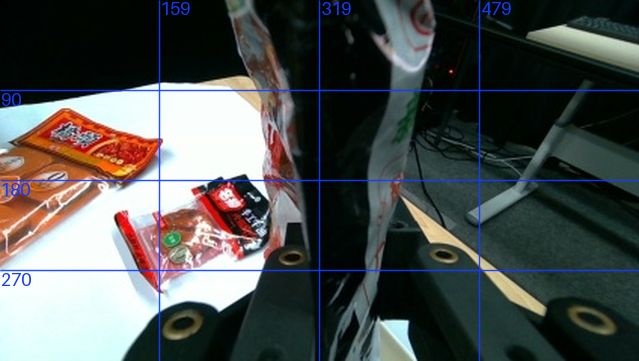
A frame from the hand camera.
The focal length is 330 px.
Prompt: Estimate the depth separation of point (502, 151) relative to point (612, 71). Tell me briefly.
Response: 1.128 m, approximately.

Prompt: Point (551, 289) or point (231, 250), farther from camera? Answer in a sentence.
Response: Point (551, 289), it's more distant.

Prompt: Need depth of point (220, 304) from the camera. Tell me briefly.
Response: Estimated at 0.302 m.

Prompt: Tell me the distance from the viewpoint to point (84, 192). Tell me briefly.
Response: Roughly 0.377 m from the viewpoint.

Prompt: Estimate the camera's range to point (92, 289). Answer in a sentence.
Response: I'd estimate 0.300 m.

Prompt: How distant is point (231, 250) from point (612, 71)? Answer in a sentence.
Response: The distance is about 0.913 m.

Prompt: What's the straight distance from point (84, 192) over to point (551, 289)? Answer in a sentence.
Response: It comes to 1.421 m.

